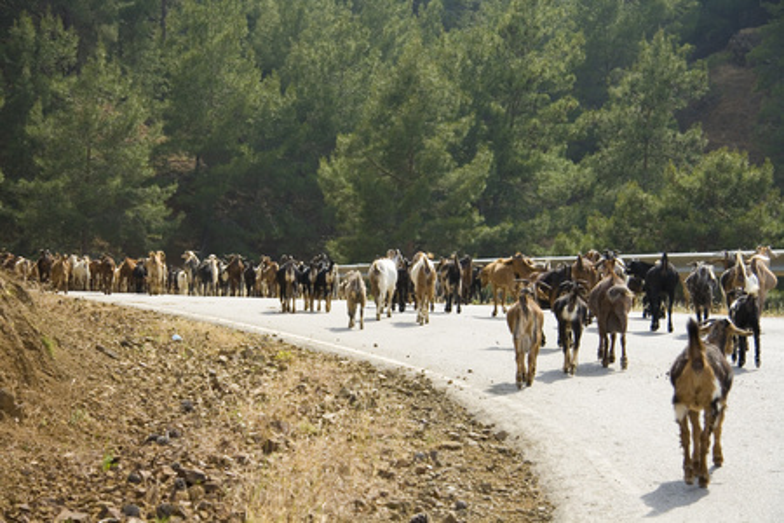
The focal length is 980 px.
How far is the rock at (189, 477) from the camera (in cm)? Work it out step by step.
Edge pixels: (177, 476), (207, 476)
Actual size: about 25.6 cm
Size in pixels = 207 - 177 = 30 px
Distance = focal length * actual size / size in pixels = 980 * 25.6 / 30 = 836.3 cm
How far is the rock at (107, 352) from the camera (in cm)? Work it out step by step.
Edge pixels: (95, 345), (120, 358)
Actual size: about 36.9 cm
Size in pixels = sqrt((120 - 95)^2 + (358 - 345)^2) = 28 px
Distance = focal length * actual size / size in pixels = 980 * 36.9 / 28 = 1291.5 cm
